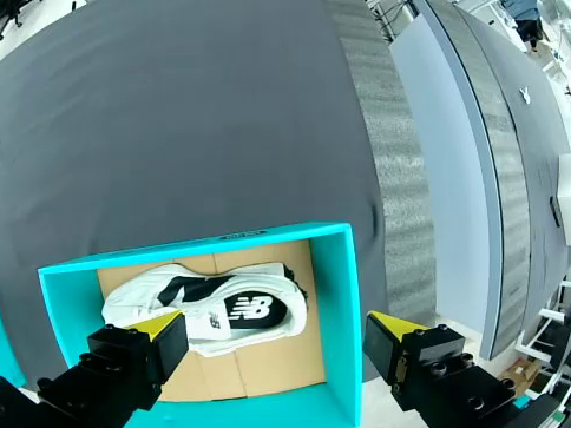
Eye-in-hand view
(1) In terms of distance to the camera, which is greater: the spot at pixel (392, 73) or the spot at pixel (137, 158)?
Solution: the spot at pixel (392, 73)
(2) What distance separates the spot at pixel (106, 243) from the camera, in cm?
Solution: 32.1 centimetres
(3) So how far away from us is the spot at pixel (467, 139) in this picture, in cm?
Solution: 57.4 centimetres
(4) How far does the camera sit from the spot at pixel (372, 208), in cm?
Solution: 40.3 centimetres
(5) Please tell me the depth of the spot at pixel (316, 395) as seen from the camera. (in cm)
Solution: 33.8 centimetres
